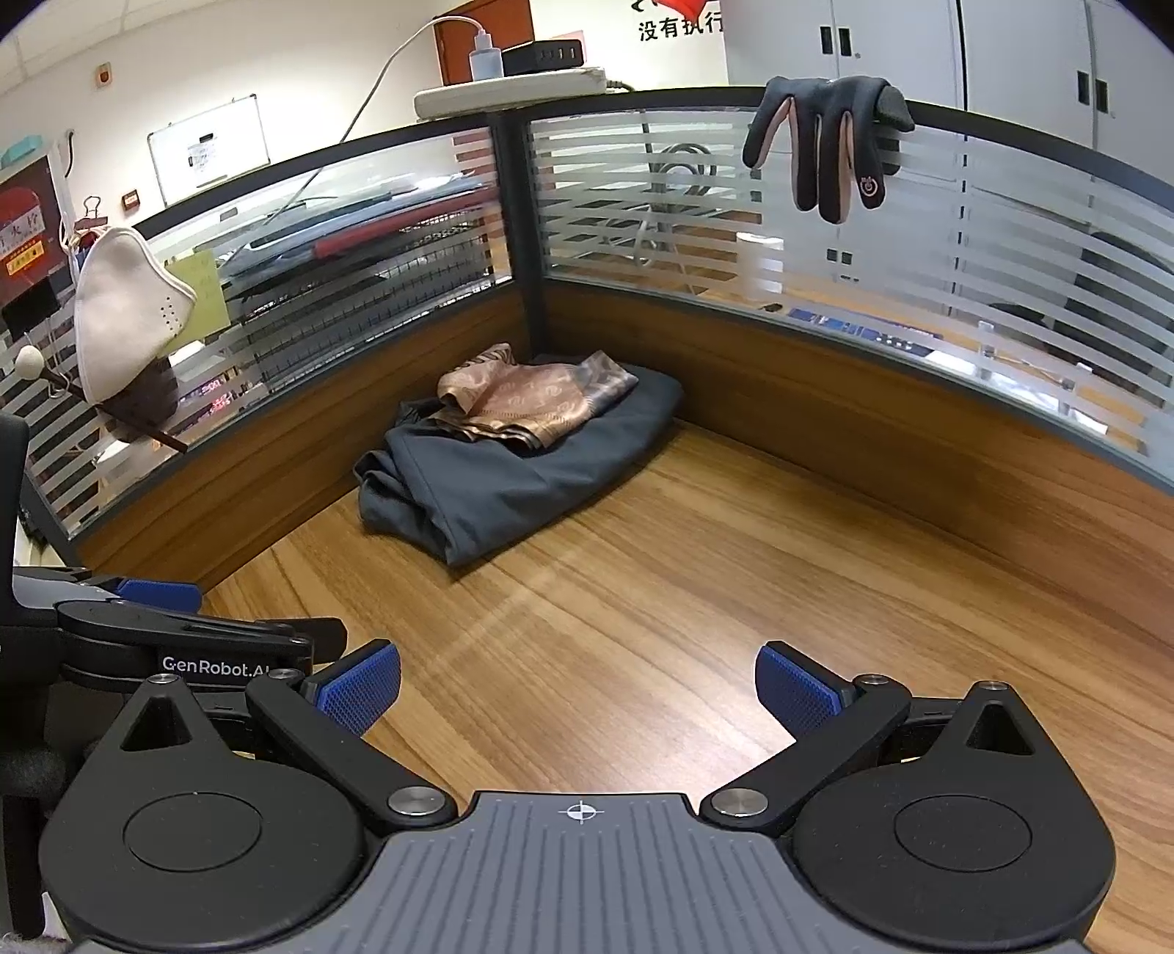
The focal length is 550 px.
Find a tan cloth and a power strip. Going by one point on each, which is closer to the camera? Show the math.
Tan cloth: pixel (539, 396), depth ≈ 55.4 cm
Power strip: pixel (514, 87), depth ≈ 39.9 cm
Compare the depths: 39.9 < 55.4
Closer: power strip
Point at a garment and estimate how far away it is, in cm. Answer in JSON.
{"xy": [507, 476], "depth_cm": 47.7}
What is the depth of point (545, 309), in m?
0.657
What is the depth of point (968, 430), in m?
0.375
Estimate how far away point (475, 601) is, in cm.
43.3
